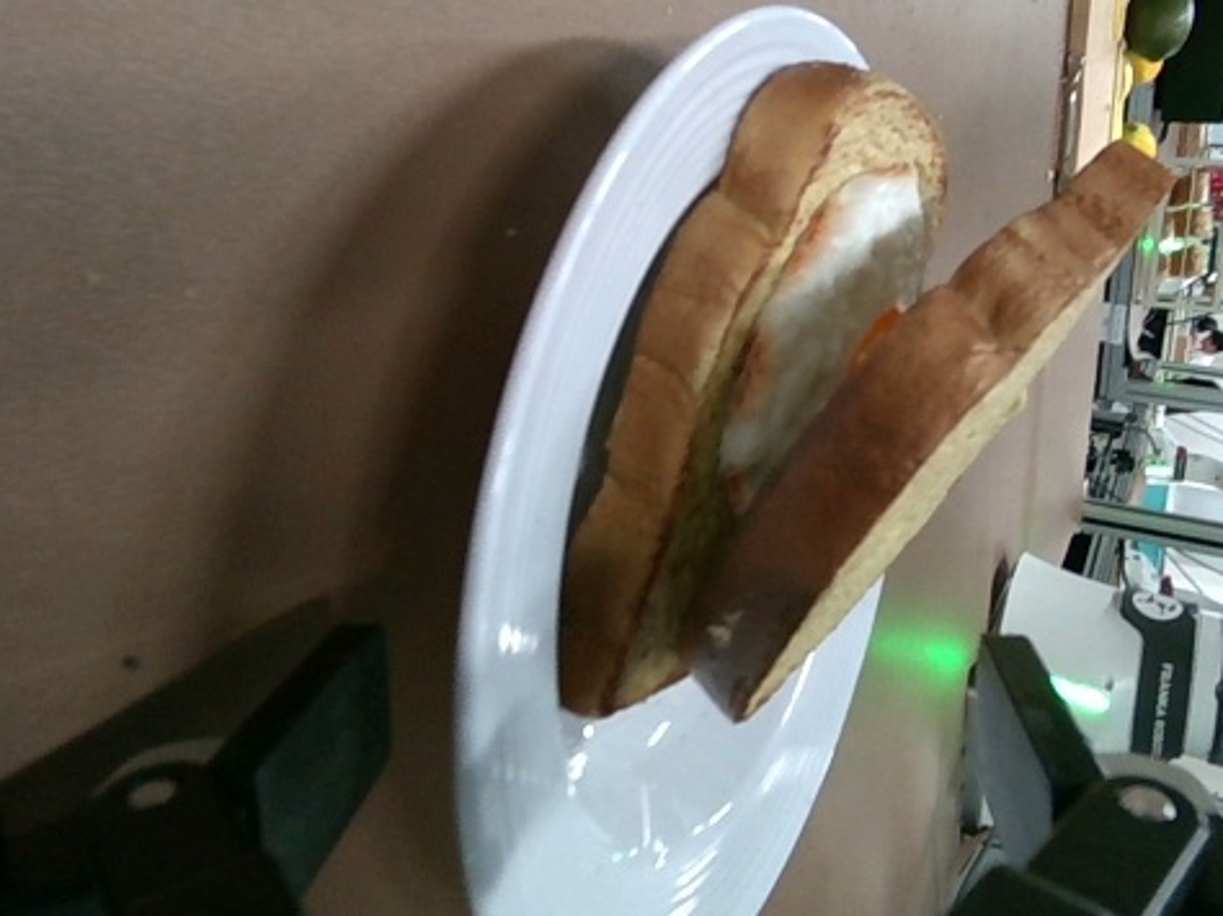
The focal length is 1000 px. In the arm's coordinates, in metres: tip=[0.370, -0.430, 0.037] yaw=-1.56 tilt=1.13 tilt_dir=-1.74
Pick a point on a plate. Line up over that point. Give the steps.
Plate: pixel (664, 808)
Going straight down, the gripper lands at: (458, 623)
Offset right in the picture ≈ 0.035 m
Offset up in the picture ≈ -0.061 m
Picture right, in the arm's axes = (cos(yaw), sin(yaw)) = (cos(-1.56), sin(-1.56)) = (0.011, -1.000)
Picture up, in the arm's axes = (-sin(yaw), cos(yaw)) = (1.000, 0.011)
Move = offset right · picture right + offset up · picture up = 0.035 · (0.011, -1.000) + (-0.061) · (1.000, 0.011) = (-0.061, -0.036) m
Goal = tip + move = (0.370, -0.430) + (-0.061, -0.036) = (0.309, -0.466) m
Length of the move = √((-0.061)² + (-0.036)²) = 0.071 m
Lined up already (within 0.02 m)? 0.071 ≥ 0.02, so no
